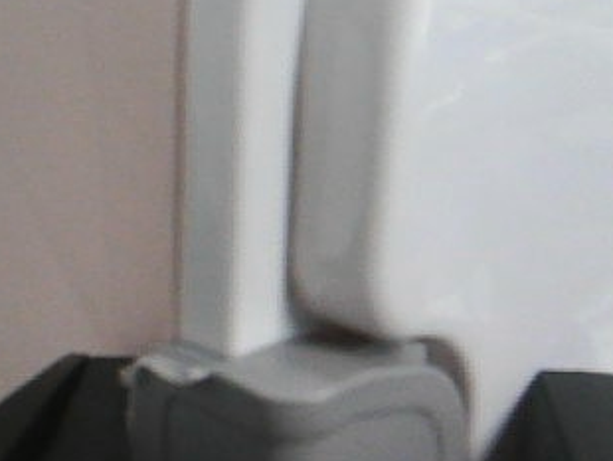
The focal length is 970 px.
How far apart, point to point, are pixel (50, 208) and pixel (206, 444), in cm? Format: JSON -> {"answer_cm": 3.3}
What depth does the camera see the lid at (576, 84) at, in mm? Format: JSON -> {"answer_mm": 107}
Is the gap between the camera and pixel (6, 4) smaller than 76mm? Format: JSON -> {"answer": false}
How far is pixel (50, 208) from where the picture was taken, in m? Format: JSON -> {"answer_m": 0.105}
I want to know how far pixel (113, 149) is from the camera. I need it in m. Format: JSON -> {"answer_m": 0.096}
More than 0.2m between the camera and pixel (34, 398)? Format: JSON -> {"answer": false}
